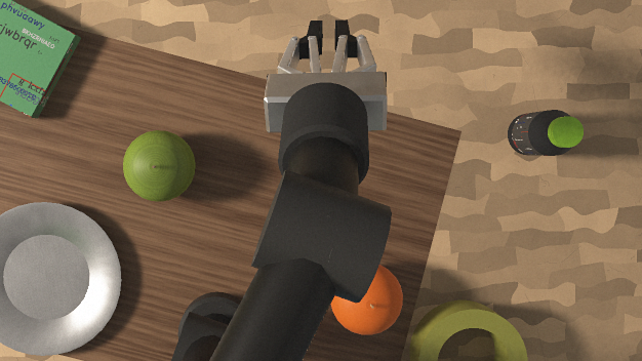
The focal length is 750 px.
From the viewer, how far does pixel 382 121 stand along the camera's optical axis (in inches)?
21.33

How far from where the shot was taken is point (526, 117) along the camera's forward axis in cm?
79.5

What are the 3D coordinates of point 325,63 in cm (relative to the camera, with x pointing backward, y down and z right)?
(-81.5, -12.8, 0.5)

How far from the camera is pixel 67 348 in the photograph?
31.13 inches

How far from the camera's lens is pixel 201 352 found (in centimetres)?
64.6

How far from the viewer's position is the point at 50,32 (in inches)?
30.24

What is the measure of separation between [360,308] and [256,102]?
24.6 centimetres

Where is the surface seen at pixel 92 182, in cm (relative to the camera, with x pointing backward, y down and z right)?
(-80.0, 0.2, -24.8)

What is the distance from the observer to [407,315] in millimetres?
833

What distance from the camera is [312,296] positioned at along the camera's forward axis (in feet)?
1.346

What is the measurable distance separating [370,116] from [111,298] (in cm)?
40.3

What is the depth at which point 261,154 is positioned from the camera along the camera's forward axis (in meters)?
0.813

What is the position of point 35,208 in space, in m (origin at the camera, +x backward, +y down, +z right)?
(-0.783, 0.030, -0.304)

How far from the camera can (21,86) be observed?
2.519 feet
